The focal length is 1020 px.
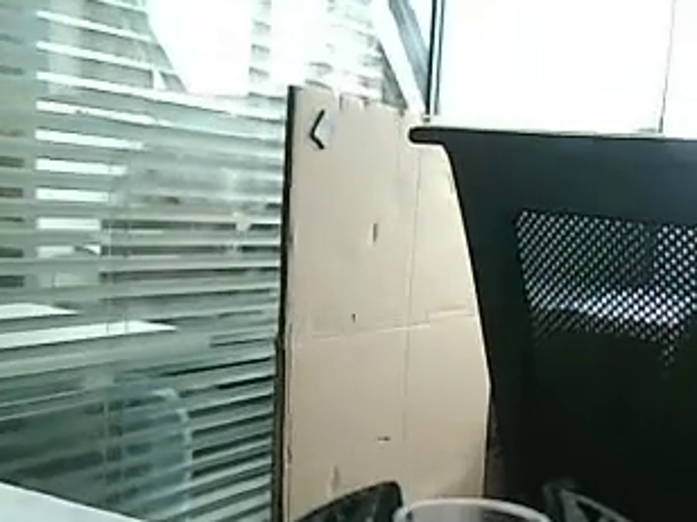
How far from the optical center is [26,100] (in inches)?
43.78

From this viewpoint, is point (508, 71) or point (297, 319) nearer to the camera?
point (297, 319)

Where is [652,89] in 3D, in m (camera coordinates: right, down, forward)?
(0.705, -0.401, 2.368)

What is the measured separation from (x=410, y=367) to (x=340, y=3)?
1.785ft

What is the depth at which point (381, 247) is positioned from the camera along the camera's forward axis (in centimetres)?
119.9

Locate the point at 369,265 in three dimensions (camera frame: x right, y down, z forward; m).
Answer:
(0.025, 0.005, 1.186)

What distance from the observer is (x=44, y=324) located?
1.127 m

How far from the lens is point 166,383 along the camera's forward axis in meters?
1.254

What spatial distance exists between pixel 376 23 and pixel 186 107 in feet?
1.321

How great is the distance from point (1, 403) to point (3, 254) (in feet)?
0.496

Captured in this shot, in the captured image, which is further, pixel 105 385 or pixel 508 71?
pixel 508 71

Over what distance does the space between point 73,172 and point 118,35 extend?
166 mm

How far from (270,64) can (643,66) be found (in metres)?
1.208

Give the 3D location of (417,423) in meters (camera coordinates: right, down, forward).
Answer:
(0.088, 0.210, 1.314)

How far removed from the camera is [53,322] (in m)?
1.131

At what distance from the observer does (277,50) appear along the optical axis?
139.7 cm

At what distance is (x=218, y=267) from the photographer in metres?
1.314

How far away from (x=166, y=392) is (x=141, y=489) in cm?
11.8

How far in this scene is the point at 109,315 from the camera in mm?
1185

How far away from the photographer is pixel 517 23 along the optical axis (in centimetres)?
182.9
